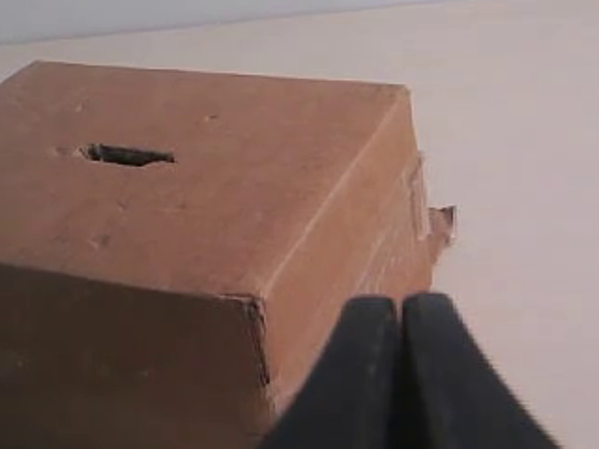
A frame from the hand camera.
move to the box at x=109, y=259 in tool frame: left 0.090 meters, down 0.080 meters, forward 0.168 meters
